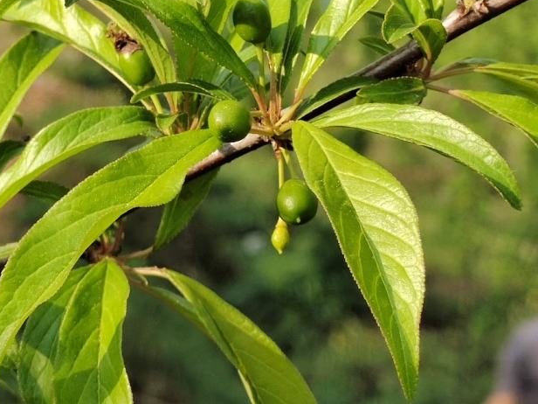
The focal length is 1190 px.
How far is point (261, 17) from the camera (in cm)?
32.1
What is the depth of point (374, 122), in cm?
30.4
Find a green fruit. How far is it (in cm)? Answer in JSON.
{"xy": [251, 19], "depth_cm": 32.0}
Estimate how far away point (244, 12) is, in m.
0.321
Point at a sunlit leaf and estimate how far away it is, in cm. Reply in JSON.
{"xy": [431, 138], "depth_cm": 29.5}
